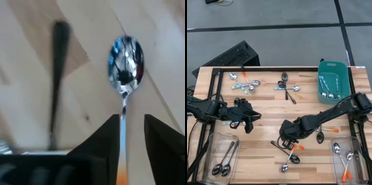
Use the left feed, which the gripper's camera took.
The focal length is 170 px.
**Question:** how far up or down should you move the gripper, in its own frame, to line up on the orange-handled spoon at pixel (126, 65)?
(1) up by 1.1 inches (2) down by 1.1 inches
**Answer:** 1

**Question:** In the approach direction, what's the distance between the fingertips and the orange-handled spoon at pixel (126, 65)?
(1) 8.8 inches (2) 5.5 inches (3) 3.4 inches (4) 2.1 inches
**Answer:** 4

